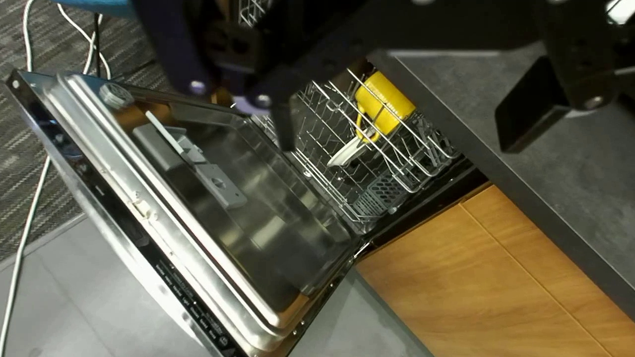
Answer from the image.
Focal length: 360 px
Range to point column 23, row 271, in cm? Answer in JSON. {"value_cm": 100.9}
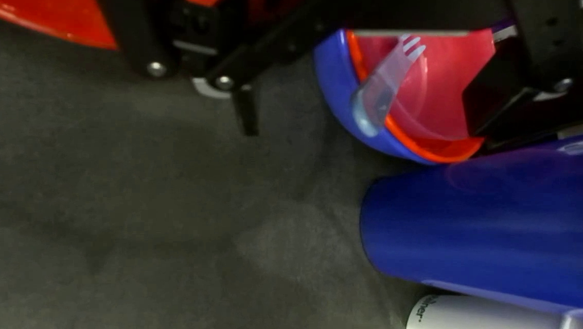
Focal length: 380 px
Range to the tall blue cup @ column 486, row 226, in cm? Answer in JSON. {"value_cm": 18.5}
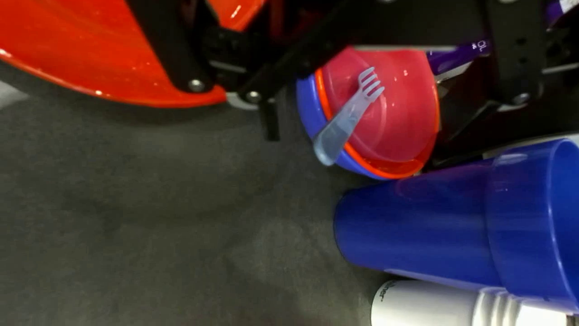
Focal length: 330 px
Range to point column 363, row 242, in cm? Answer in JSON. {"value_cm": 24.2}
